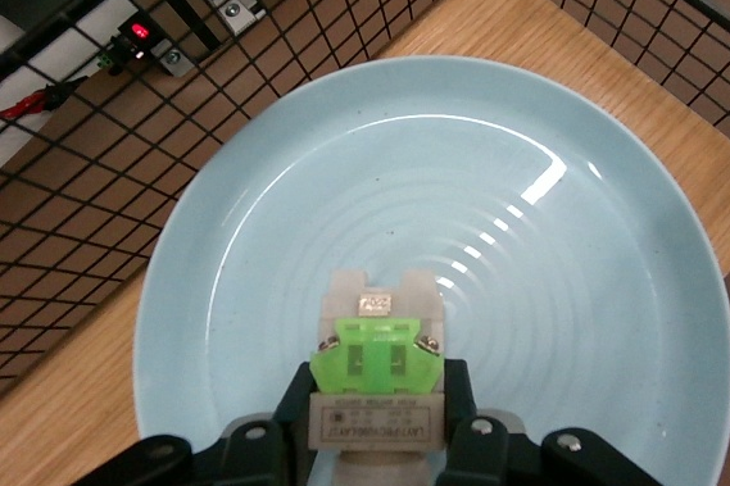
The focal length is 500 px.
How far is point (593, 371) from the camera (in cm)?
16.4
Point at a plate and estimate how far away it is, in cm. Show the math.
Pixel: (577, 273)
Edges: (163, 234), (726, 297)
Size in the image = √((726 − 163)² + (297 − 234)²) = 567 px
True size ≈ 17.9 cm
Depth = focal length × true size / size in the image = 500 × 17.9 / 567 = 15.8 cm
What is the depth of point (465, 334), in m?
0.172
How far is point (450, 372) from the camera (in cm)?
15.0
